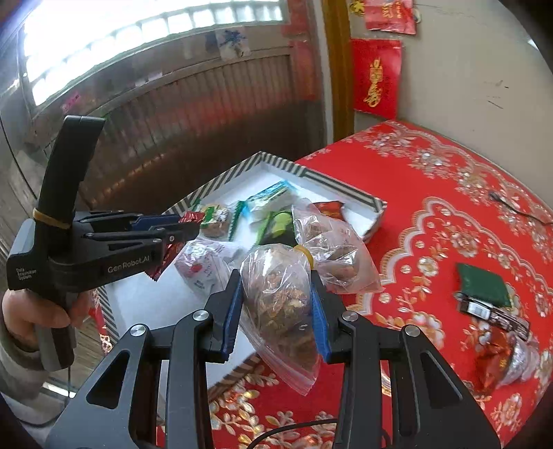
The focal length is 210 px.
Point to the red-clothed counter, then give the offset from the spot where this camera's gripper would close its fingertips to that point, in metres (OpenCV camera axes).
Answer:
(432, 207), offset (0.233, -0.063, 0.120)

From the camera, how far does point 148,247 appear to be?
0.404ft

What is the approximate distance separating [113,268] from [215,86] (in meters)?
0.440

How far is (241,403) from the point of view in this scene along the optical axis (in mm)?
135

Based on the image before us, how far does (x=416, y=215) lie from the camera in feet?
0.807

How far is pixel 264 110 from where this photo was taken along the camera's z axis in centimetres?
49.7

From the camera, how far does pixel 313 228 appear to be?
0.414 ft

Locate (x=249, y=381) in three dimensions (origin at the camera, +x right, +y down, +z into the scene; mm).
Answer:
(-21, 136, 149)

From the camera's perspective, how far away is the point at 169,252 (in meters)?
0.181

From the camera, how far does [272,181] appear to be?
334 mm

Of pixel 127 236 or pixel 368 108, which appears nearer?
pixel 127 236

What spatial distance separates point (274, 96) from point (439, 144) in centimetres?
44.2

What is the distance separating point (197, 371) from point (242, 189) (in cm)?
30.0

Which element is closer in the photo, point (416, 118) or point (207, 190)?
point (207, 190)

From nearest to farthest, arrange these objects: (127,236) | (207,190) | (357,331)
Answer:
(357,331) → (127,236) → (207,190)

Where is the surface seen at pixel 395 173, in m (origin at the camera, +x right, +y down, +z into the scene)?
(0.208, -0.089, 0.313)

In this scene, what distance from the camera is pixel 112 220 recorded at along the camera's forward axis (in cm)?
15.5

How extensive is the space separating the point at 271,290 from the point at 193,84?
0.446 meters
